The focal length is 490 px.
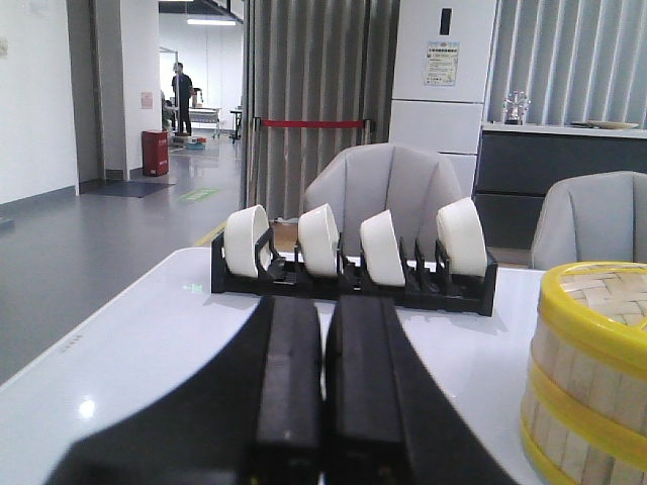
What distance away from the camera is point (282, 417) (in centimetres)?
7.4

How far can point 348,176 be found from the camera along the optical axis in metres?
1.594

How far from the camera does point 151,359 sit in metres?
0.541

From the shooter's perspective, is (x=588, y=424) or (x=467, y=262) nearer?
(x=588, y=424)

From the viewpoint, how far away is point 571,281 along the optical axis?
420 millimetres

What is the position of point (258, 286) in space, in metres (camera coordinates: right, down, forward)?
(-0.096, 0.096, 0.721)

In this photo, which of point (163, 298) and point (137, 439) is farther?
point (163, 298)

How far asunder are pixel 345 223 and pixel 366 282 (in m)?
0.878

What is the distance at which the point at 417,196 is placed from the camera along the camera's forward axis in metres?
1.542

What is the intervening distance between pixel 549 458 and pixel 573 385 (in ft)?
0.225

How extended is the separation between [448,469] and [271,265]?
715 mm

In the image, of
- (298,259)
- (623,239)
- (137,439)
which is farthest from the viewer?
(623,239)

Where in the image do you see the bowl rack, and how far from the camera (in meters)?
(354, 278), 0.756 meters

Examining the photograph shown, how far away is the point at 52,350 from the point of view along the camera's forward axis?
547 mm

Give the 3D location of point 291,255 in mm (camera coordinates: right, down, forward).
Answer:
(-60, 64, 909)

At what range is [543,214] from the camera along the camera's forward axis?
1060 millimetres

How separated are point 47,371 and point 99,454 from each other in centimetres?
52.8

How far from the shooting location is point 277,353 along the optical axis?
3.53 inches
